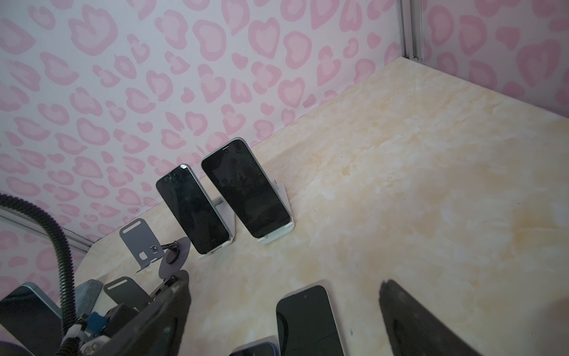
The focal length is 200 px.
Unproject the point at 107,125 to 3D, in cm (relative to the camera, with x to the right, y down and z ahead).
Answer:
(-45.4, -12.9, 51.7)

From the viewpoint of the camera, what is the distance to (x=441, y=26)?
15.87 inches

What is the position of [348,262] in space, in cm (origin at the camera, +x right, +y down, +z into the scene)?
(8.5, 9.9, 25.3)

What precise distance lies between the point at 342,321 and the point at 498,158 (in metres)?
0.260

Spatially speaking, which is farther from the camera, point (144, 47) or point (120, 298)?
point (144, 47)

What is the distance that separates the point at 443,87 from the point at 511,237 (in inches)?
10.48

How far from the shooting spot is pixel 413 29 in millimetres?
452

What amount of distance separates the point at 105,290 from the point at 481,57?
2.390ft

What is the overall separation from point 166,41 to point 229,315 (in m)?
0.513

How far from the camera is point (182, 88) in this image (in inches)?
19.25

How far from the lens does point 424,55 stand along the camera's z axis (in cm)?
48.0

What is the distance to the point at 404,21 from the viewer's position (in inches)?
17.45

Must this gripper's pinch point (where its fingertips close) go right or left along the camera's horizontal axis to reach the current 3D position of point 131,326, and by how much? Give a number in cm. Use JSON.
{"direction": "left", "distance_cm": 5.2}

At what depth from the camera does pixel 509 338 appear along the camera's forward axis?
15.9 centimetres

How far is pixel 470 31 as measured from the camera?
0.355 meters

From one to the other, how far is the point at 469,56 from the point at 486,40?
4.2 centimetres

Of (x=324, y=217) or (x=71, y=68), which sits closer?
(x=324, y=217)

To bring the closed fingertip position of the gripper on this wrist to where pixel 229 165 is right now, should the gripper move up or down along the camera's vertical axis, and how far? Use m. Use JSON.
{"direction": "up", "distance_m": 0.068}

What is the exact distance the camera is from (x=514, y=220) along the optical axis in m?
0.200

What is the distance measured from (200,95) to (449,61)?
0.570 meters

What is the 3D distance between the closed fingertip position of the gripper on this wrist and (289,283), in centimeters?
19.7

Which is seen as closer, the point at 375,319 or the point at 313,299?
the point at 375,319

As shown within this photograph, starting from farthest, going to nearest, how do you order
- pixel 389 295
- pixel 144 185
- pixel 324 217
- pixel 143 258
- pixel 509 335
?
1. pixel 144 185
2. pixel 143 258
3. pixel 324 217
4. pixel 509 335
5. pixel 389 295

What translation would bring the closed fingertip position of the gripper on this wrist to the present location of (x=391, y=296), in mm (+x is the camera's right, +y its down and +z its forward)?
(46, -4, -10)

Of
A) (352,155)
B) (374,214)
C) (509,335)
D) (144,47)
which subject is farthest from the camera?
(144,47)

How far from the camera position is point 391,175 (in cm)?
29.9

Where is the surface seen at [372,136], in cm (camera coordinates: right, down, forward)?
(16.6, -7.4, 36.6)
